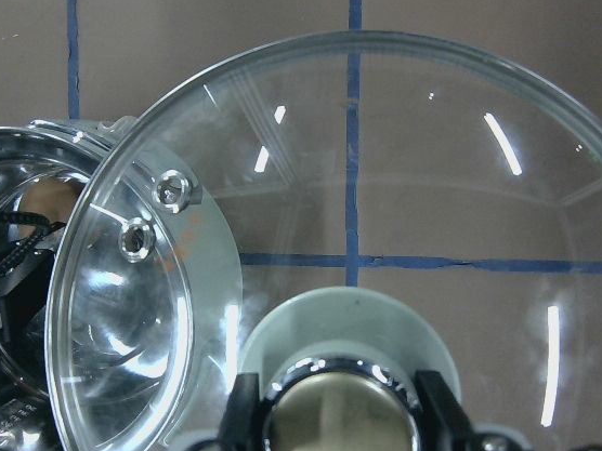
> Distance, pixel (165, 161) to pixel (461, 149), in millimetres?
about 268 mm
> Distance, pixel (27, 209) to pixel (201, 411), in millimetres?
about 203 mm
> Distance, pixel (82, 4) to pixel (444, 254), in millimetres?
about 371 mm
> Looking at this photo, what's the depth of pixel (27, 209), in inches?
about 14.6 in
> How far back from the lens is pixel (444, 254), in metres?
about 0.409 m
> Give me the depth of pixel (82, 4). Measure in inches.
about 16.8 in
